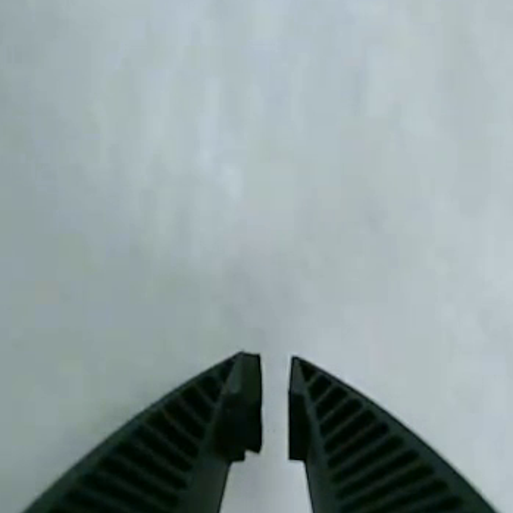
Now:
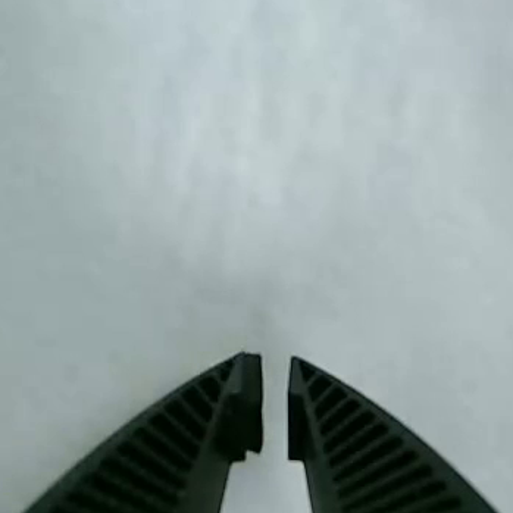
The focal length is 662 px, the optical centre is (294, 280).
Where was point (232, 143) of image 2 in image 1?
[202, 143]
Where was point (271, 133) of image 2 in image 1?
[240, 131]
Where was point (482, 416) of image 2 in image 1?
[465, 407]
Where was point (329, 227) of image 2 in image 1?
[304, 224]
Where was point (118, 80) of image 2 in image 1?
[84, 84]
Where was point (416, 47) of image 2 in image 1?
[382, 39]
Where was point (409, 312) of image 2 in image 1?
[387, 306]
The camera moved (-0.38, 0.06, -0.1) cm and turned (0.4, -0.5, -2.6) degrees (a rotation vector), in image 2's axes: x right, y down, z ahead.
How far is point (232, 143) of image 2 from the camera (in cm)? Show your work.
In image 1: (202, 143)
Lens distortion: small
Corrected for the turn = (202, 143) rotated by (-0.4, 0.5, 2.6) degrees = (214, 144)
Disparity in x = 214 - 232 = -18 px
Pixels from centre = 214 - 294 = -80 px
Depth = (focal length * move right - pixels from centre * move ahead) / disparity = (662 * (-0.38) - (-80) * (-0.1)) / (-18) = (-251.56 - 8) / (-18) = -259.56 / (-18) = 14.4 cm
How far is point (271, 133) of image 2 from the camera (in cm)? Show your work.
In image 1: (240, 131)
Lens distortion: small
Corrected for the turn = (240, 131) rotated by (-0.4, 0.5, 2.6) degrees = (253, 134)
Disparity in x = 253 - 271 = -18 px
Pixels from centre = 253 - 294 = -41 px
Depth = (focal length * move right - pixels from centre * move ahead) / disparity = (662 * (-0.38) - (-41) * (-0.1)) / (-18) = (-251.56 - 4.1) / (-18) = -255.66 / (-18) = 14.2 cm
